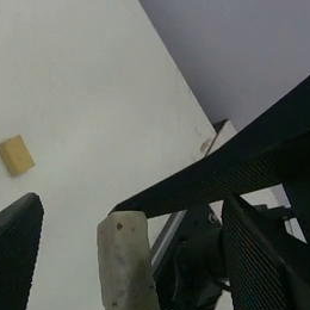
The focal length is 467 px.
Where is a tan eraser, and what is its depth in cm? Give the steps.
Pixel: (16, 156)
Endpoints: (7, 139), (23, 171)
Span in pixels = √((23 - 7)² + (171 - 139)²) = 36 px
Real span ≈ 3.2 cm
Depth = focal length × real span / span in pixels = 467 × 3.2 / 36 = 41.5 cm
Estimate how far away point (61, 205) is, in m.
0.45
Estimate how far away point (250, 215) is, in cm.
12.0
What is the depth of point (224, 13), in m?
0.70
